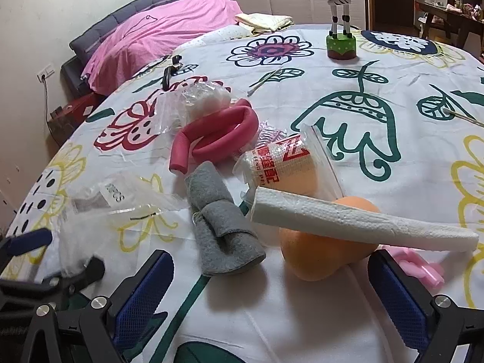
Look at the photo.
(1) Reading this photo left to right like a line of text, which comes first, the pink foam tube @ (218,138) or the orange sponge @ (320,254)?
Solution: The pink foam tube
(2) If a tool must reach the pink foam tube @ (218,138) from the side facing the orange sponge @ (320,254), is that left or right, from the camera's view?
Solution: Right
